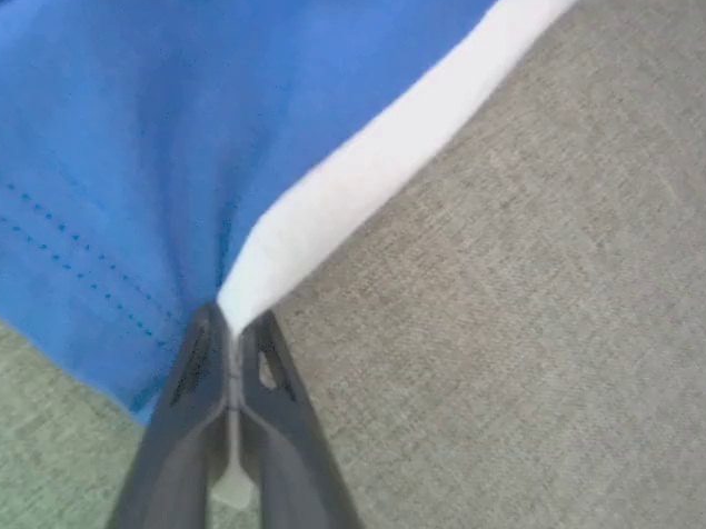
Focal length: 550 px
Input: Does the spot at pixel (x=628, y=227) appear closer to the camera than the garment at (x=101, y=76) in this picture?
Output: no
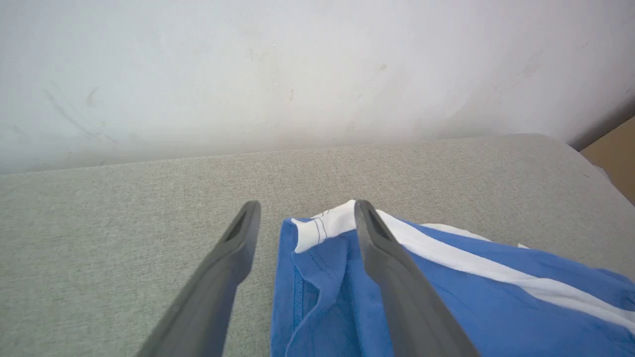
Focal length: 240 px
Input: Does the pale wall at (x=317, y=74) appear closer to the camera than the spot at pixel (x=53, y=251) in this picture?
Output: no
